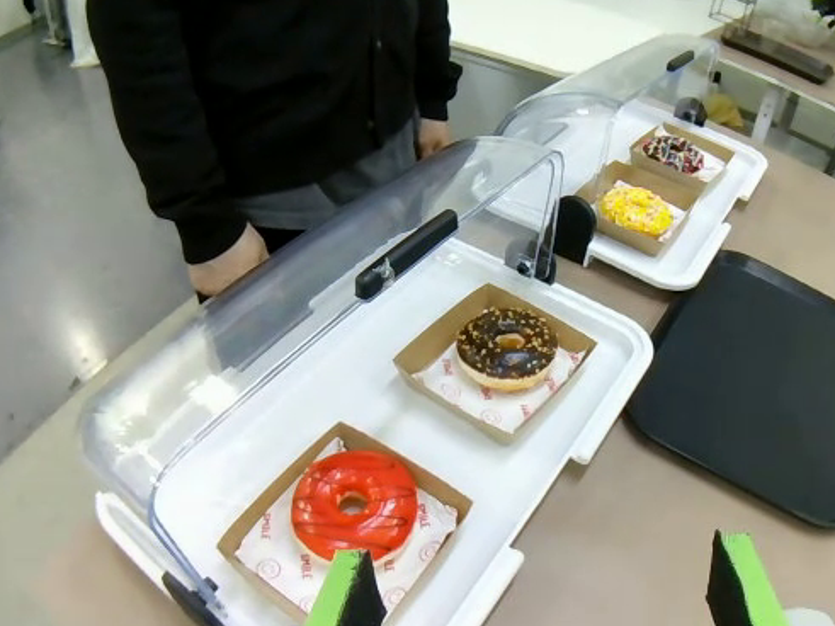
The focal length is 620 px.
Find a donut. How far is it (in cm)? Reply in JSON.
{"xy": [354, 502], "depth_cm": 43.7}
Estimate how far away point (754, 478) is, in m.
0.527
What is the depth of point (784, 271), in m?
0.752
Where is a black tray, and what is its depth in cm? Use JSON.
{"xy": [762, 385], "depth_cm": 60.8}
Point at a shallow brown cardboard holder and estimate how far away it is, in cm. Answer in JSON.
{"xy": [437, 487], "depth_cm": 45.8}
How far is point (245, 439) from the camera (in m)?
0.490
